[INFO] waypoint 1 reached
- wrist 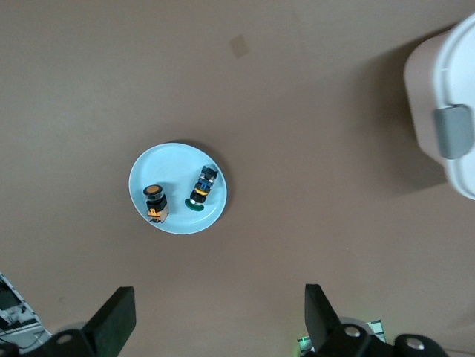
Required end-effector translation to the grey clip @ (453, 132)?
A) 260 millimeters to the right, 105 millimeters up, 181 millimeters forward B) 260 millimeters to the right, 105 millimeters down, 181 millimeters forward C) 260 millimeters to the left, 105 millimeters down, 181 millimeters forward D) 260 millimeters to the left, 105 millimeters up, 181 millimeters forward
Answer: A)
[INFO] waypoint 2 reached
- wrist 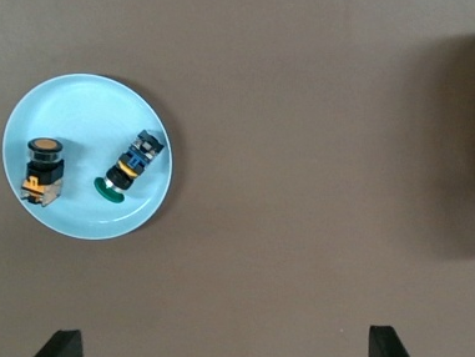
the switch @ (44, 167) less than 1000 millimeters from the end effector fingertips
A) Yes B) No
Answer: A)
